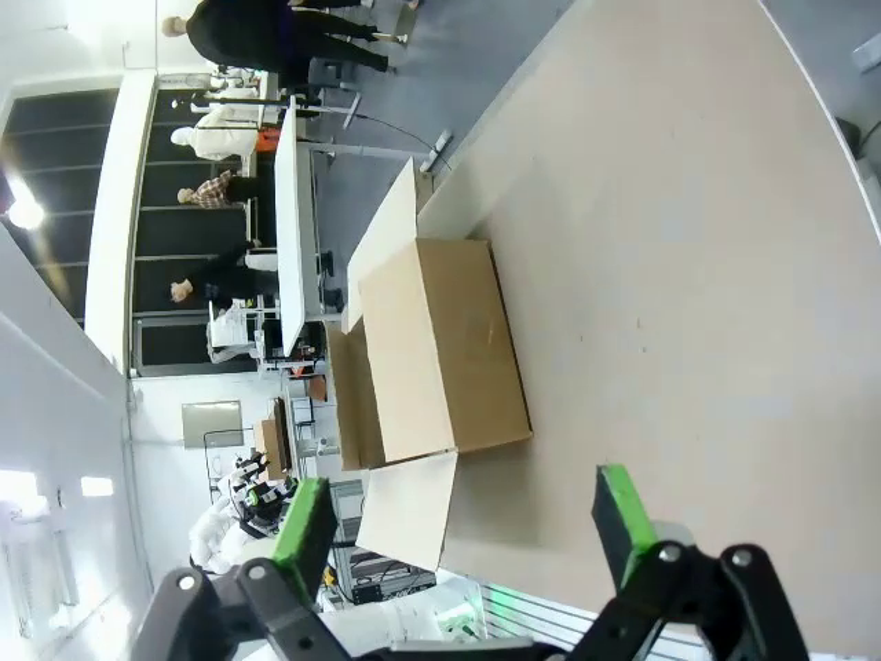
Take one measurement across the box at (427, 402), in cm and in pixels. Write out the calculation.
True span ≈ 30.2 cm
Edges: (399, 250), (448, 508)
Apparent span = √((448 - 399)² + (508 - 250)²) = 263 px
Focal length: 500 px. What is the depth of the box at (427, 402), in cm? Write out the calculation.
Distance = focal length × true span / apparent span = 500 × 30.2 / 263 = 57.4 cm
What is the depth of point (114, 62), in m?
4.269
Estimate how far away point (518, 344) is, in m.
0.580
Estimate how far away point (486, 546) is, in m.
0.670
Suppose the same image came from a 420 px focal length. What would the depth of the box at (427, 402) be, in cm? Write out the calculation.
Distance = focal length × true span / apparent span = 420 × 30.2 / 263 = 48.2 cm
